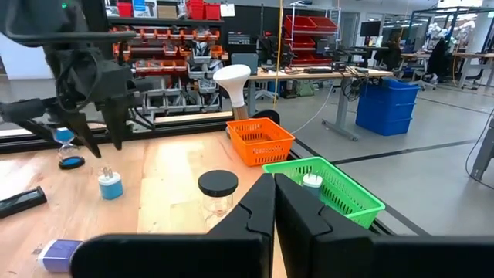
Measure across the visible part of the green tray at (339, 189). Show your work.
Real size ≈ 16.5 cm
Opposite edges: (286, 160), (378, 212)
Size in pixels = √((378 − 286)² + (212 − 160)²) = 106 px
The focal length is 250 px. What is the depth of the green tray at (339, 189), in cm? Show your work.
Depth = focal length × real size ÷ size in pixels = 250 × 16.5 ÷ 106 = 38.9 cm
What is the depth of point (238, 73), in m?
0.62
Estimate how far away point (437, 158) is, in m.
2.66
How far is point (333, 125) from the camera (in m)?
3.38
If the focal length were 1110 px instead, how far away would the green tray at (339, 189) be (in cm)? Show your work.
Depth = focal length × real size ÷ size in pixels = 1110 × 16.5 ÷ 106 = 172.8 cm
